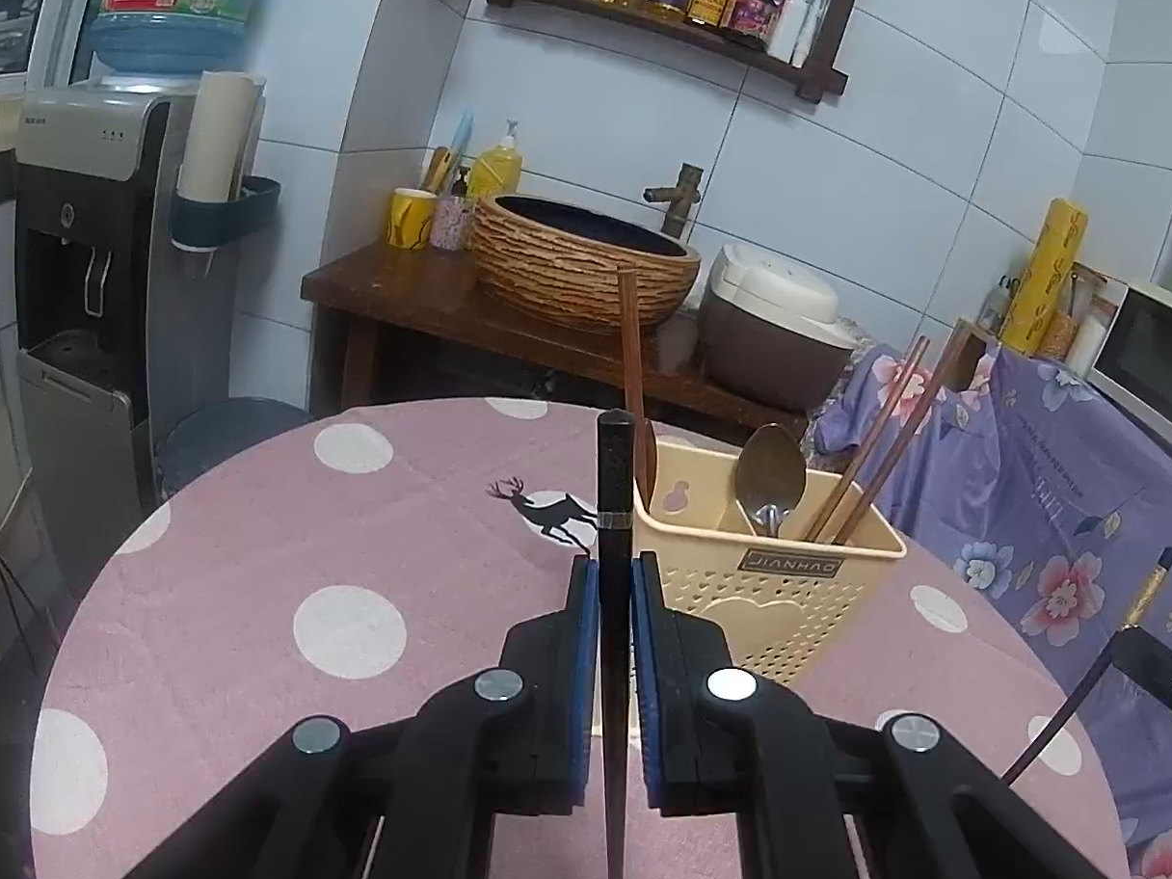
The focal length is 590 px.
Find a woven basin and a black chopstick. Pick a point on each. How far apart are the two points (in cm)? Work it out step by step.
Woven basin: at (585, 260), depth ≈ 80.2 cm
Black chopstick: at (614, 505), depth ≈ 11.2 cm
Difference across the image ≈ 24.2 cm
Depth difference = 80.2 - 11.2 = 69.0 cm
Straight-line distance = √(difference across the image² + depth difference²) = √(24.2² + 69.0²) = 73.1 cm
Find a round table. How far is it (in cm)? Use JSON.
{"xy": [345, 545], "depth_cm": 36.5}
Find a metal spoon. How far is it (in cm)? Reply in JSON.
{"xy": [767, 471], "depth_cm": 29.1}
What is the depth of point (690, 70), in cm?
104.8
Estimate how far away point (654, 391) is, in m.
0.845
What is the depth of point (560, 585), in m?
0.403
